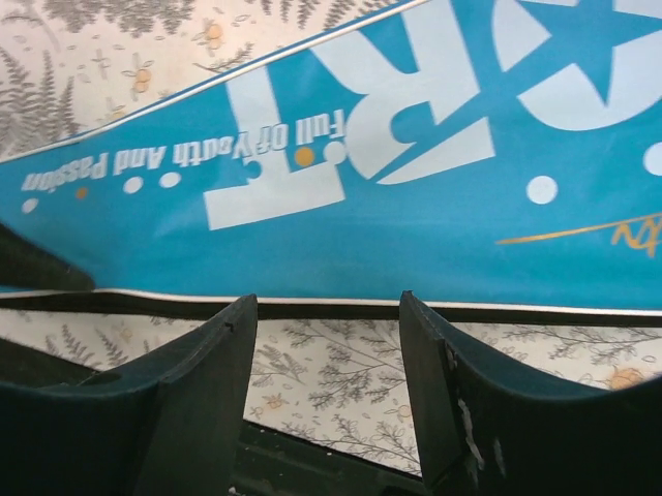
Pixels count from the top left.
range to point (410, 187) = 24 cm
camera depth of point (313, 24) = 27 cm
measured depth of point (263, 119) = 26 cm
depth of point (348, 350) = 29 cm
